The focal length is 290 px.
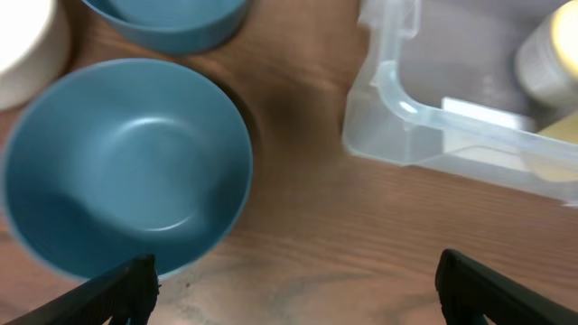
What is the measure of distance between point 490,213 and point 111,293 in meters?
0.361

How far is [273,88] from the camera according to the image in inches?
12.39

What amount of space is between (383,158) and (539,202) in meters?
0.200

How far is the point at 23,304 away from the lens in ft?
0.755

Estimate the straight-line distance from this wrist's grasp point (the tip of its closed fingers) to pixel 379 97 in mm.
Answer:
129

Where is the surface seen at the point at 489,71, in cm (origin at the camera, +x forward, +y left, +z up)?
(36.7, -25.1, 11.6)

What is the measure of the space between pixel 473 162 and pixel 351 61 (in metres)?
0.169

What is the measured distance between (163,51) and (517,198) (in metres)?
0.409

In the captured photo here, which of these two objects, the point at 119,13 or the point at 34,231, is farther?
the point at 119,13

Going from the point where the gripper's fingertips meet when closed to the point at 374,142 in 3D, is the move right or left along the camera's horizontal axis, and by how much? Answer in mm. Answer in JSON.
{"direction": "right", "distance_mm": 74}

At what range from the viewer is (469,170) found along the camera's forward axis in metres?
0.299

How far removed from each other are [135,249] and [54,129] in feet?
0.369

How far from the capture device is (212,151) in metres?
0.275

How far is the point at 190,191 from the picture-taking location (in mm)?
268

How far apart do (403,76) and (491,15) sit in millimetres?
176

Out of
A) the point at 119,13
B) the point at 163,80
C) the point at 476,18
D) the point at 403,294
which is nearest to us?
the point at 163,80

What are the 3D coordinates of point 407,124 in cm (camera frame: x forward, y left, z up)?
(18.8, -7.5, 2.5)

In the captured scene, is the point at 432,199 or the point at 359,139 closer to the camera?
the point at 359,139

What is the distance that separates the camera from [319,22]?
348 millimetres

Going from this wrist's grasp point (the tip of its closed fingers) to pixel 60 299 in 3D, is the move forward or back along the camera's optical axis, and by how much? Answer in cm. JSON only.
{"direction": "back", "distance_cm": 2.9}

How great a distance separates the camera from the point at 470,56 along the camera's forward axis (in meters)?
0.368

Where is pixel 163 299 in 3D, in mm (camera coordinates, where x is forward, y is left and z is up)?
(246, 108, -115)

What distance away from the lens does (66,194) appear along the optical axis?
23.5 cm

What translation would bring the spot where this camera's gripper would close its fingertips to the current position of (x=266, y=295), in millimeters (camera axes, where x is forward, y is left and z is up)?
(165, 21, -84)

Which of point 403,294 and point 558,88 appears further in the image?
point 558,88

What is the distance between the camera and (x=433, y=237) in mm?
301

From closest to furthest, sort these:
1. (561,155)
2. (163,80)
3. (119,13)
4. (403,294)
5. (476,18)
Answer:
(561,155)
(163,80)
(403,294)
(119,13)
(476,18)
